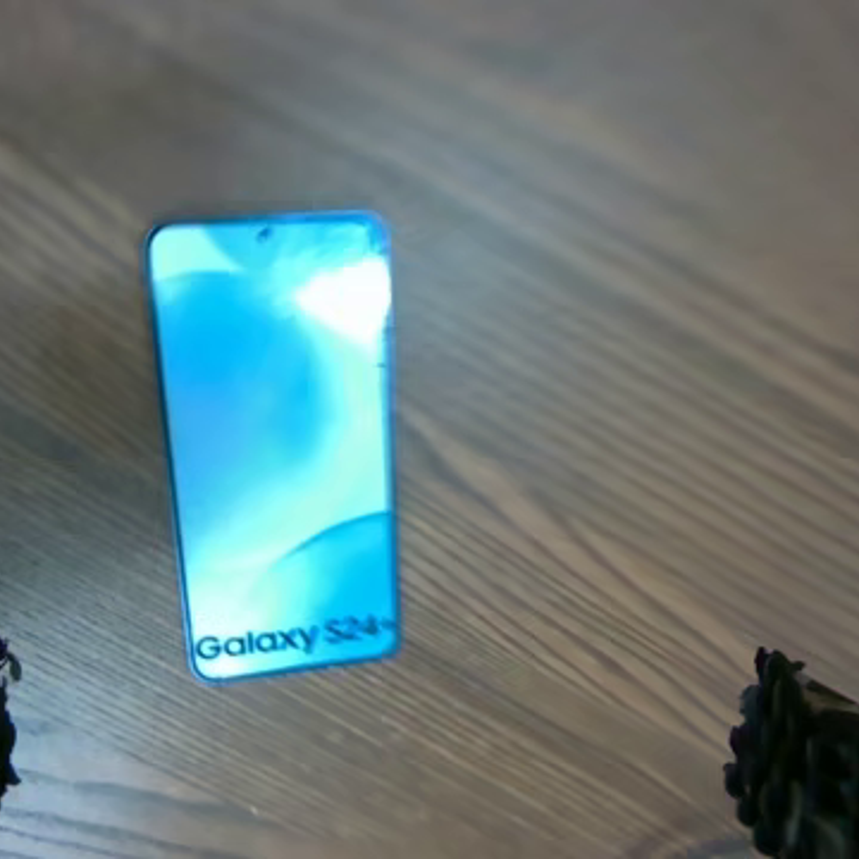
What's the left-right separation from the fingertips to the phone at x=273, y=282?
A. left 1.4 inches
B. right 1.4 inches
A.
